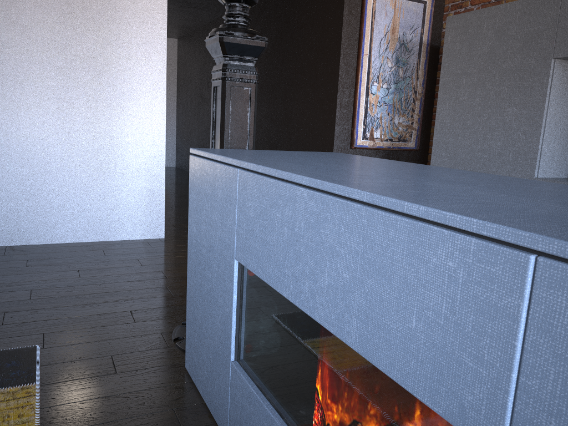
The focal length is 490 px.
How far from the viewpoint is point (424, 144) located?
16.0 feet

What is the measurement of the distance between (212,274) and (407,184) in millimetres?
790

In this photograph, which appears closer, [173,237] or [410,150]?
[173,237]

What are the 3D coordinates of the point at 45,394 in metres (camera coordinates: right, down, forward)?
(-0.80, 0.60, 1.66)

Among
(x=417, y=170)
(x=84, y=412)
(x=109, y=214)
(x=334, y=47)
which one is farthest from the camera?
(x=334, y=47)

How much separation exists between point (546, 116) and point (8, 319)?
316 cm

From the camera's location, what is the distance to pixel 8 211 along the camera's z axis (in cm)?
339

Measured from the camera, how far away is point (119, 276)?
115 inches

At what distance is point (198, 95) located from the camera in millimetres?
8155

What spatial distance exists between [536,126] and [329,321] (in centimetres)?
273

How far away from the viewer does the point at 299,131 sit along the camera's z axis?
5014 millimetres

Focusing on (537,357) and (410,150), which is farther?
(410,150)

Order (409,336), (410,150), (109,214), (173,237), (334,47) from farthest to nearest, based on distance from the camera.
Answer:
1. (410,150)
2. (334,47)
3. (173,237)
4. (109,214)
5. (409,336)

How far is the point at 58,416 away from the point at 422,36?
14.0 feet

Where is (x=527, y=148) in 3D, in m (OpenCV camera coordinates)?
(1.54, -0.43, 3.12)

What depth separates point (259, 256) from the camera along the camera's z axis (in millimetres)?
1184

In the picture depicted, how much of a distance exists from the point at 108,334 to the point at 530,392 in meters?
1.93

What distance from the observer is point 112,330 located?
2177 mm

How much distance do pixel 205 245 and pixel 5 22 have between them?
2.61 meters

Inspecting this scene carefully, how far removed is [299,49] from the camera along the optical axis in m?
4.95

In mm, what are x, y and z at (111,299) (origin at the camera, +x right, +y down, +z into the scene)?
(-890, 432, 2543)

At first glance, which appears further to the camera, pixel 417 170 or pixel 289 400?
pixel 417 170

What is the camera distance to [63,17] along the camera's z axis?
3319 mm
